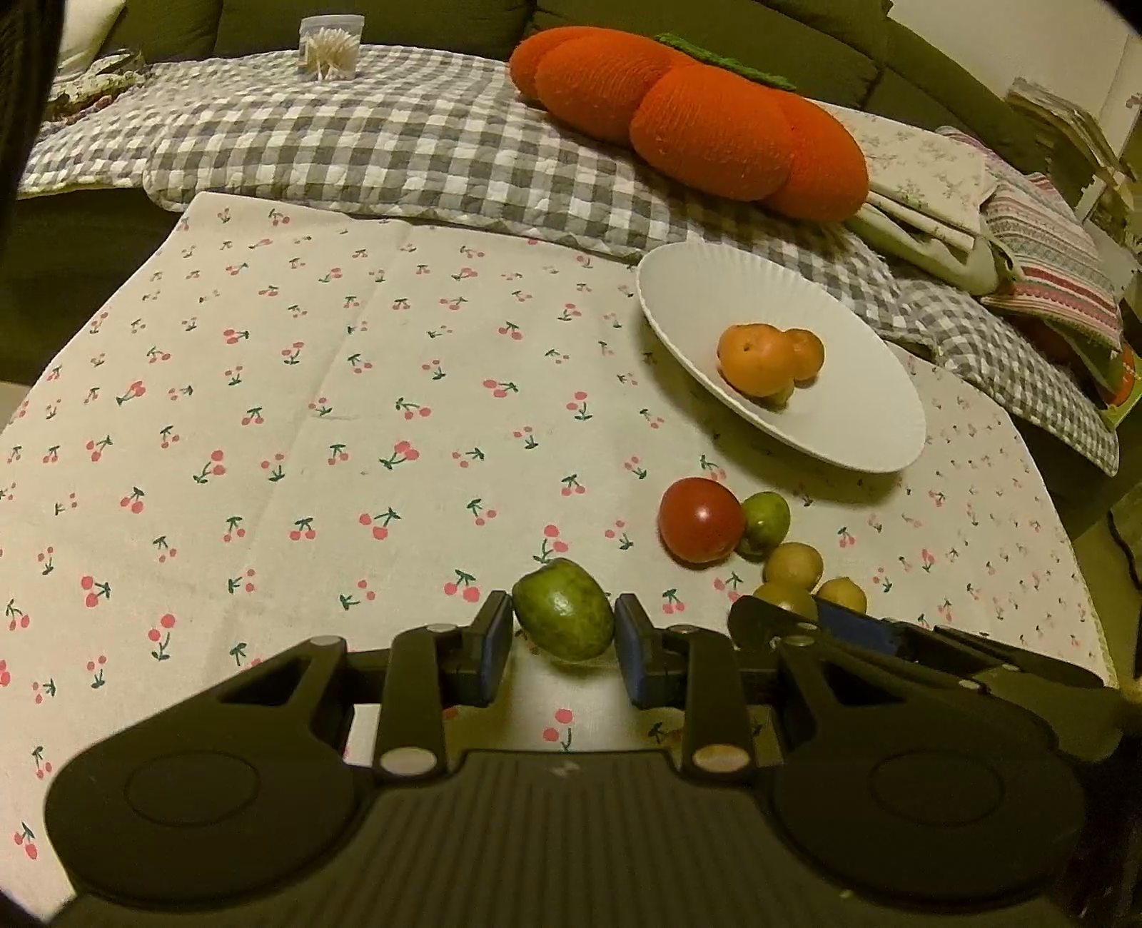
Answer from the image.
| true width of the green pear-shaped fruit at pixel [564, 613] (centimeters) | 2.6 |
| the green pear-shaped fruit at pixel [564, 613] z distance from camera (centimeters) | 14.7 |
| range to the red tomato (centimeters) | 21.1 |
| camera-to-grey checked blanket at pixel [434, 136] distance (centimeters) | 33.3 |
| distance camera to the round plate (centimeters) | 31.0 |
